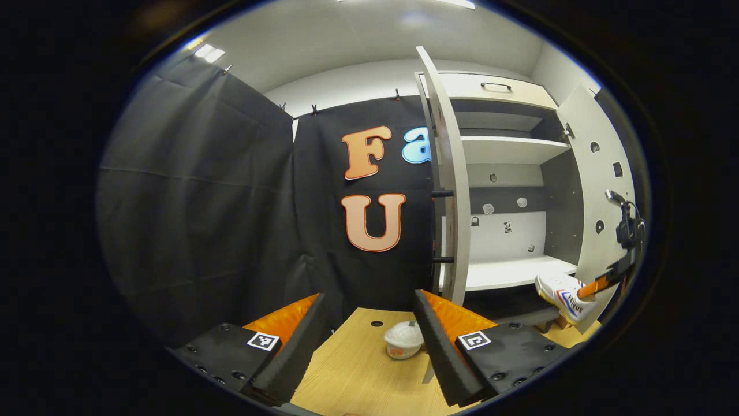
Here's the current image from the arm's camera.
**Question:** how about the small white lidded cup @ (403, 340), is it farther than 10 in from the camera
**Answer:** Yes.

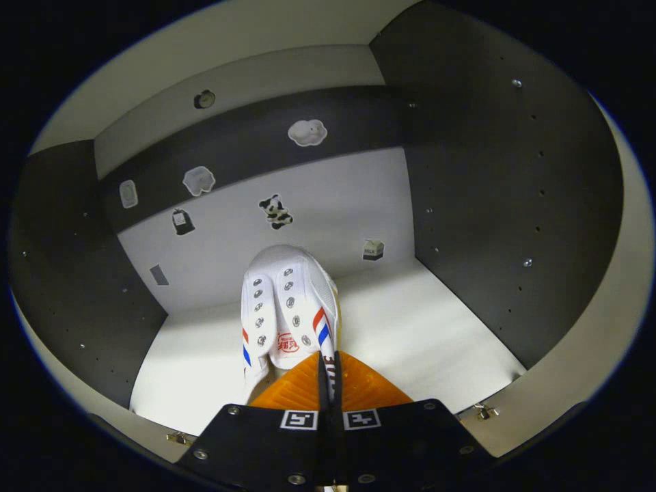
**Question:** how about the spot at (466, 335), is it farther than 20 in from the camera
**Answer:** No.

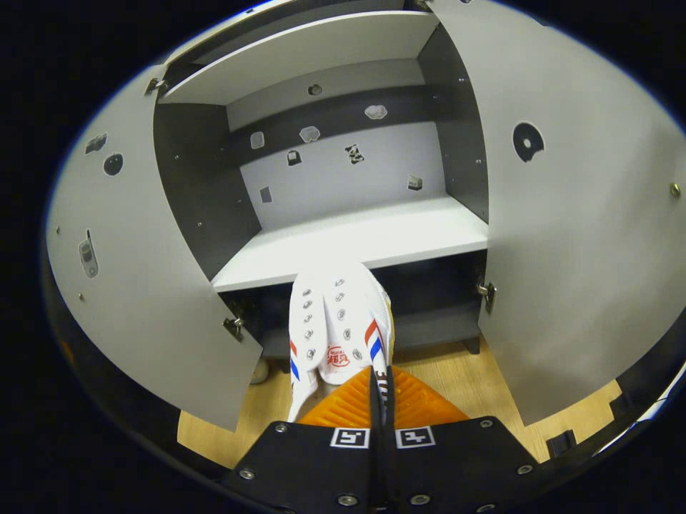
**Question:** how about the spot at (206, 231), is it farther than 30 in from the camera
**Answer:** No.

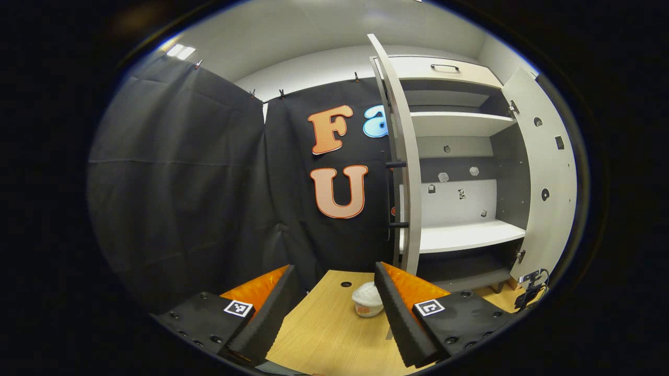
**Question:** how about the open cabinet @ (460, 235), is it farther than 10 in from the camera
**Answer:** Yes.

